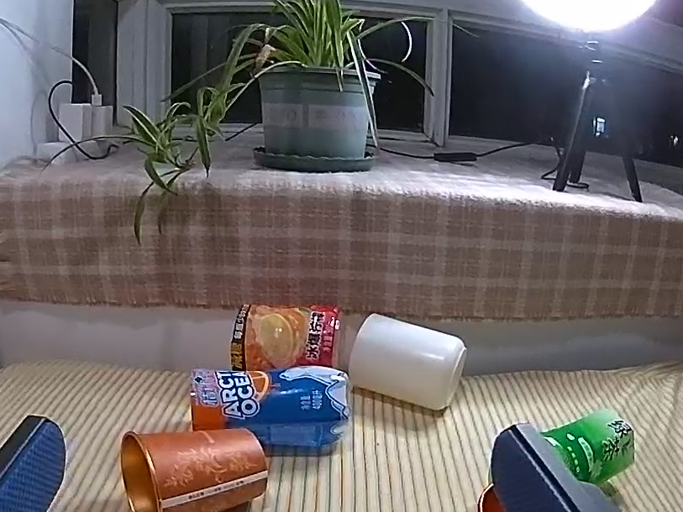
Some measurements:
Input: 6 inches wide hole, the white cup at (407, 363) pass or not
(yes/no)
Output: Yes.
